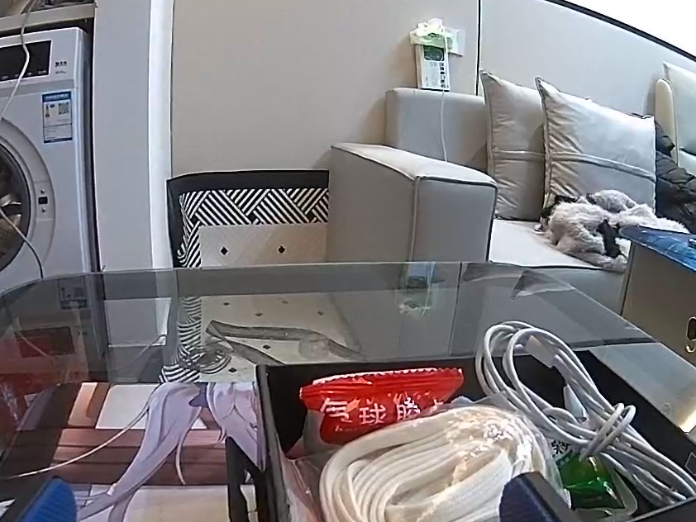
### After rotating the image 360 degrees, does the green packet near x=591, y=486 appear to the left of the patterned chair near x=252, y=218?
no

### If my eyes are on the red packet near x=376, y=408 and I'm where the camera is, should I glance right or left to spot the green packet near x=591, y=486?
right

### Reading this image like a line of English text, which would you reach first, the red packet near x=376, y=408 or the patterned chair near x=252, y=218?
the patterned chair

